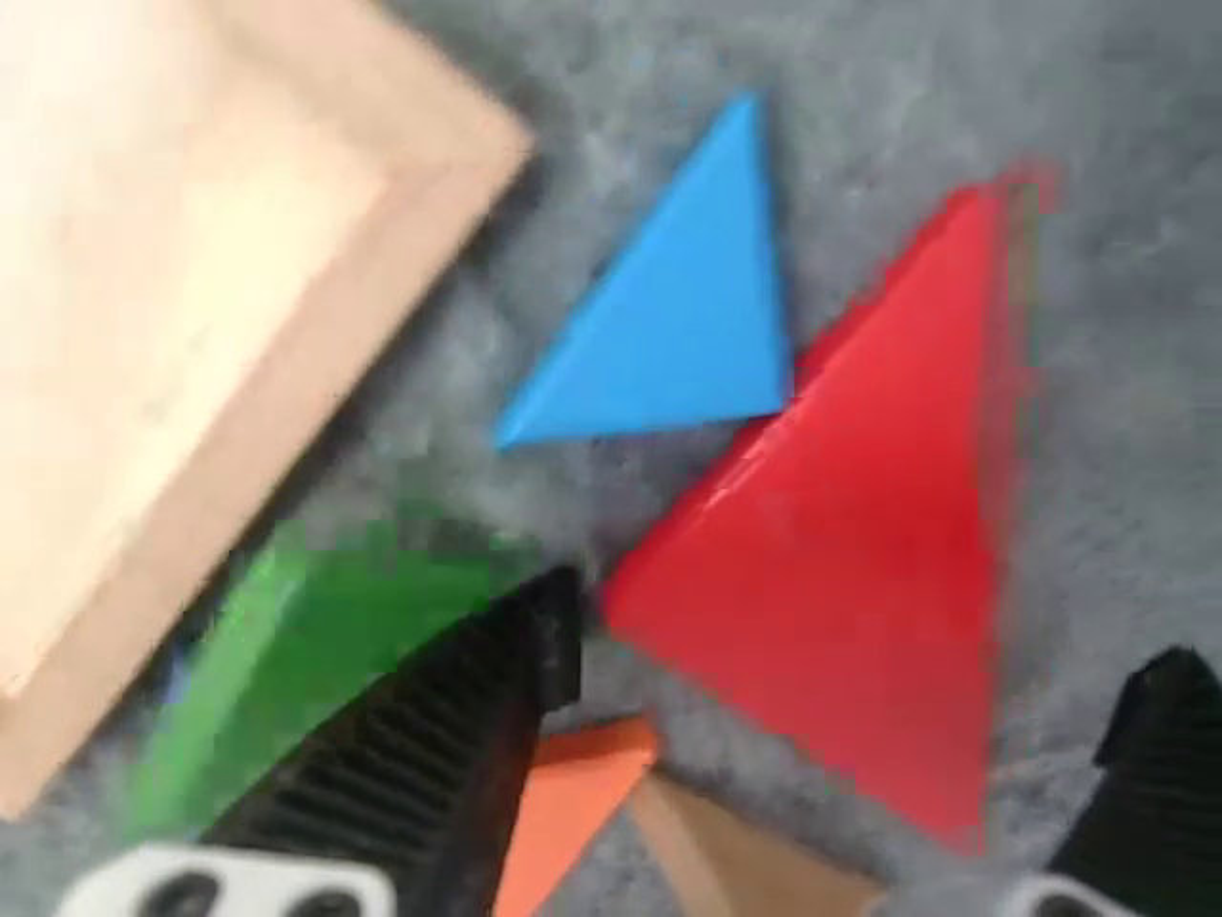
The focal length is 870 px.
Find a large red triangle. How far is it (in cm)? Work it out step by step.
Position in the image: (860, 553)
Endpoints: (686, 493), (1005, 520)
Size in the image = sqrt((1005 - 686)**2 + (520 - 493)**2) = 320 px
Actual size ~ 4.2 cm
Distance from the camera = focal length * actual size / size in the image = 870 * 4.2 / 320 = 11.4 cm
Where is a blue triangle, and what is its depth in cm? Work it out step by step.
Position in the image: (676, 335)
Endpoints: (614, 261), (791, 391)
Size in the image = sqrt((791 - 614)**2 + (391 - 261)**2) = 220 px
Actual size ~ 2.5 cm
Distance from the camera = focal length * actual size / size in the image = 870 * 2.5 / 220 = 9.9 cm
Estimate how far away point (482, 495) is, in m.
0.111
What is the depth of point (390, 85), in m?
0.084
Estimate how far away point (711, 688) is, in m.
0.117
